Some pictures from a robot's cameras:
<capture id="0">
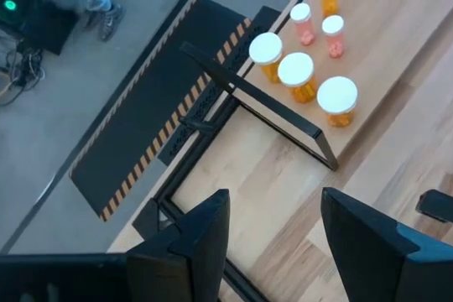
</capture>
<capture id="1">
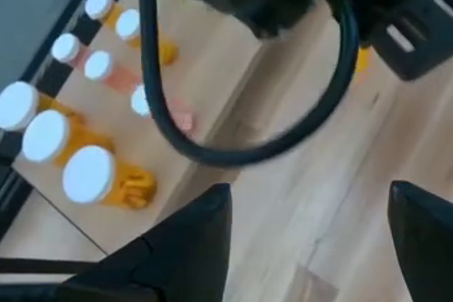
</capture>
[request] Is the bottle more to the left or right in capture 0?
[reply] Right.
